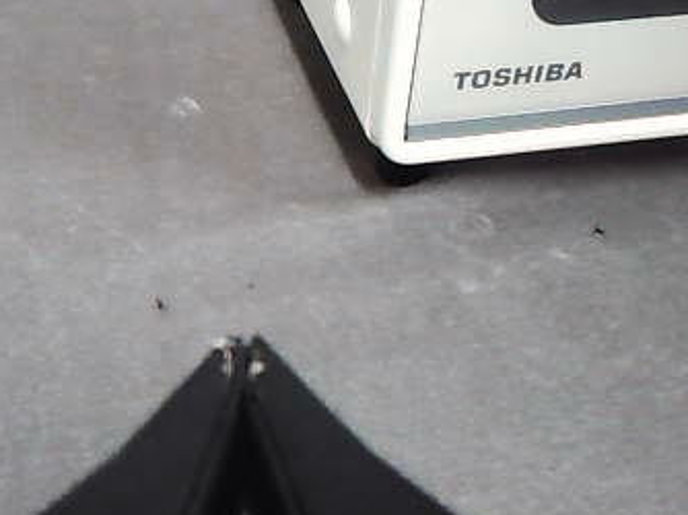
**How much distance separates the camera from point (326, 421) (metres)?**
It's roughly 0.105 m from the lens.

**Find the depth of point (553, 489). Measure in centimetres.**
About 24.0 cm from the camera.

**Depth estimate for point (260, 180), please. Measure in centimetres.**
32.4 cm.

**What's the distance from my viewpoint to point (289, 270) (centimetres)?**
Estimated at 29.0 cm.

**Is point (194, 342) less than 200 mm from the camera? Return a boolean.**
false

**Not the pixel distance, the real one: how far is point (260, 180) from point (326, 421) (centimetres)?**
It's about 22.4 cm.

